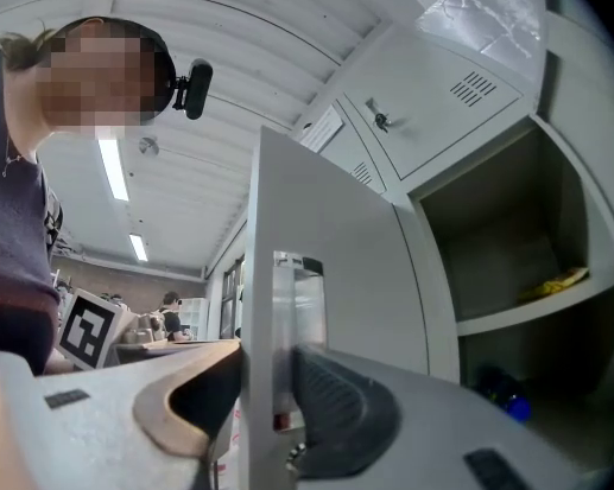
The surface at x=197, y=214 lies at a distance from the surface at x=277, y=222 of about 2.89 metres.
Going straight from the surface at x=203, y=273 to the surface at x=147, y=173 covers 3.23 metres.
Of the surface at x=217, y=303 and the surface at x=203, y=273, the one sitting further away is the surface at x=203, y=273.
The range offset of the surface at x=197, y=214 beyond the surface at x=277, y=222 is 2.32 metres.
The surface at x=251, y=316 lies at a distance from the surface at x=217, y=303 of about 4.20 metres.
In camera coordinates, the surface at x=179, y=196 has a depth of 2.05 metres.
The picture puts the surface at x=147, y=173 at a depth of 1.59 metres.
